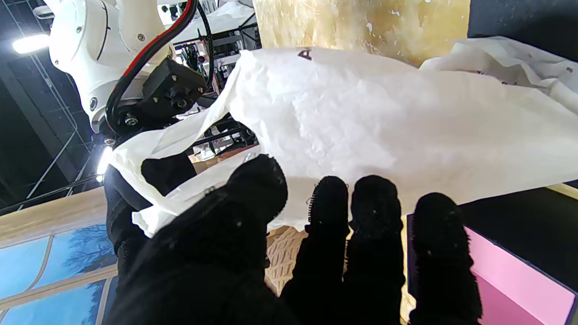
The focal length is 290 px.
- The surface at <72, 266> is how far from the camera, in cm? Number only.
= 73.6
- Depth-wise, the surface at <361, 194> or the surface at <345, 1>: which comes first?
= surface at <361, 194>
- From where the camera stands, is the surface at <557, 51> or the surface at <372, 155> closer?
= surface at <372, 155>
